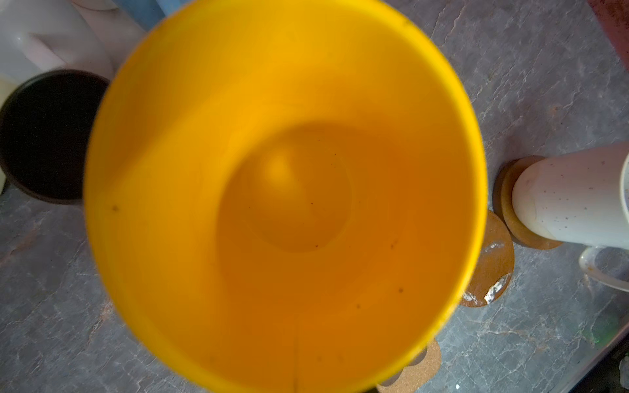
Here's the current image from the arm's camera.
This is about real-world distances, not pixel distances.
<question>Give me the direct distance from point (51, 20) to point (428, 14). Answer in a sentence.</question>
<answer>The Euclidean distance from point (51, 20) to point (428, 14) measures 37.5 cm.</answer>
<question>Give me the direct distance from point (425, 19) to point (101, 318). Answer in a sentence.</question>
<answer>The Euclidean distance from point (425, 19) to point (101, 318) measures 48.8 cm.</answer>
<question>Give me the direct distance from point (445, 55) to point (546, 98). Answer in a sentence.</question>
<answer>The Euclidean distance from point (445, 55) to point (546, 98) measures 15.2 cm.</answer>
<question>Which one is closer to the lens, point (114, 374) or point (445, 55), in this image? Answer in a sentence.</question>
<answer>Of point (445, 55) and point (114, 374), the one nearer the lens is point (114, 374).</answer>
